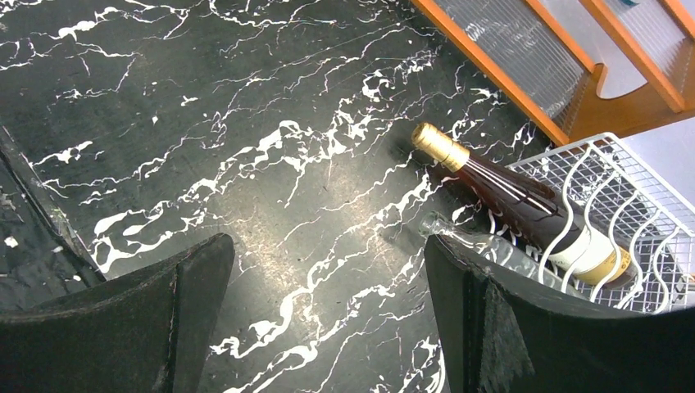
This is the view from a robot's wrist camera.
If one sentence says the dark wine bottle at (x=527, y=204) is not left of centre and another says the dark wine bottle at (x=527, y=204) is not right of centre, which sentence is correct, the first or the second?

the first

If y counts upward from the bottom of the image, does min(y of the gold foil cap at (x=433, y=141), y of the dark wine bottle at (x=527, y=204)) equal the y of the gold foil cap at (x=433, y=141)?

no

